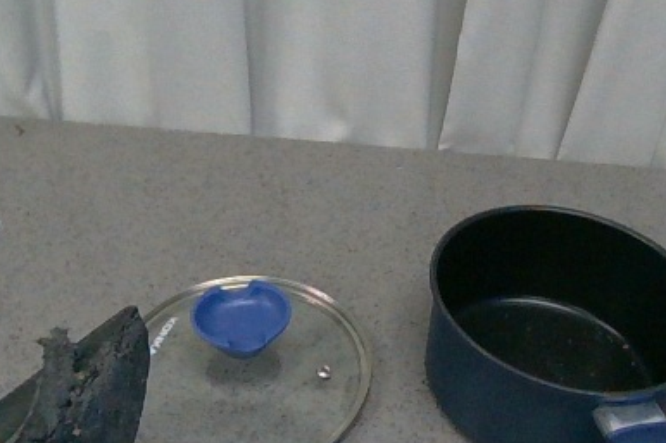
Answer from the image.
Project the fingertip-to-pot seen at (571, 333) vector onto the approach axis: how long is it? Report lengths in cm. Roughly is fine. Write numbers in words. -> Thirty-one centimetres.
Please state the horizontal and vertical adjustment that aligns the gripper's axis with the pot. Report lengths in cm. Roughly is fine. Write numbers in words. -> Right: fourteen centimetres / down: twenty-six centimetres.
